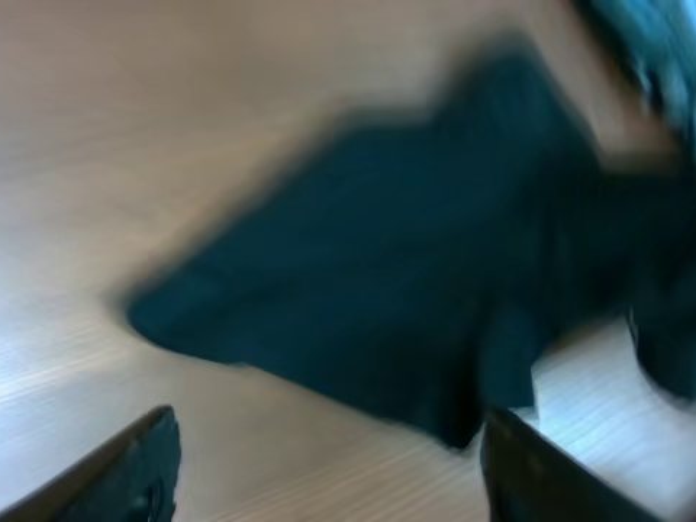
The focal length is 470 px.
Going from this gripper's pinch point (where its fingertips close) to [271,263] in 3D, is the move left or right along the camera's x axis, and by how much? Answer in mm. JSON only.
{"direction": "left", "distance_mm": 56}

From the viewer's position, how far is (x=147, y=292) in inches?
12.96

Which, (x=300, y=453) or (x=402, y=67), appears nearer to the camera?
(x=300, y=453)

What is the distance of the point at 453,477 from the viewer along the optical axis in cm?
40.2

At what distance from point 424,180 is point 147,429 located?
0.376 meters

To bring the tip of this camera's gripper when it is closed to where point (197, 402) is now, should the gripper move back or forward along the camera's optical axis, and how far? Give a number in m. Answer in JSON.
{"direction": "forward", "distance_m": 0.238}

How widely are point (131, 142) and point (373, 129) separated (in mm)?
198

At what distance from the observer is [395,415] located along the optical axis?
38.9 centimetres

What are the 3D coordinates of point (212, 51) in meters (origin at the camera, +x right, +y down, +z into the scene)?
(-0.108, -0.166, 0.369)

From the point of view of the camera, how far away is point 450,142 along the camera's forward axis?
1.452 ft

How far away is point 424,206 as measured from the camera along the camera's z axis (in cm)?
42.4

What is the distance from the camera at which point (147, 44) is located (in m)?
0.351

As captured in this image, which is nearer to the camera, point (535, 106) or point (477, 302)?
point (477, 302)

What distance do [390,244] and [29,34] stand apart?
31.0cm

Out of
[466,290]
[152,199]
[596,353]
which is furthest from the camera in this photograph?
[596,353]

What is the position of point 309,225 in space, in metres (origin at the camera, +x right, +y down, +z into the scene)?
(-0.031, -0.029, 0.381)

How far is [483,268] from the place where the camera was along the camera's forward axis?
0.440m

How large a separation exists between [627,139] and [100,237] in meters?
0.544

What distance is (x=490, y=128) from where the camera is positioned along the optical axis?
462 mm

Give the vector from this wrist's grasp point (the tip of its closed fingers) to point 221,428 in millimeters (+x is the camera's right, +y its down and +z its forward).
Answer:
(-88, 87, 242)

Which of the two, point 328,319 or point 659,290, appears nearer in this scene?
point 328,319

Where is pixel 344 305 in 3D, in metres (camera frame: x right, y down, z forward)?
(-0.003, 0.036, 0.384)

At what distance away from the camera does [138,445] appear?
74 mm

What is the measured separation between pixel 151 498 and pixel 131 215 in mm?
288

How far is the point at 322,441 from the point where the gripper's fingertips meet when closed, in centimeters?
29.0

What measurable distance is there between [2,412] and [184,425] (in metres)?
0.113

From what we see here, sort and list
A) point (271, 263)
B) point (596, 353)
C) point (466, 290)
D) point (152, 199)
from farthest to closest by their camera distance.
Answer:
point (596, 353) > point (466, 290) > point (271, 263) > point (152, 199)
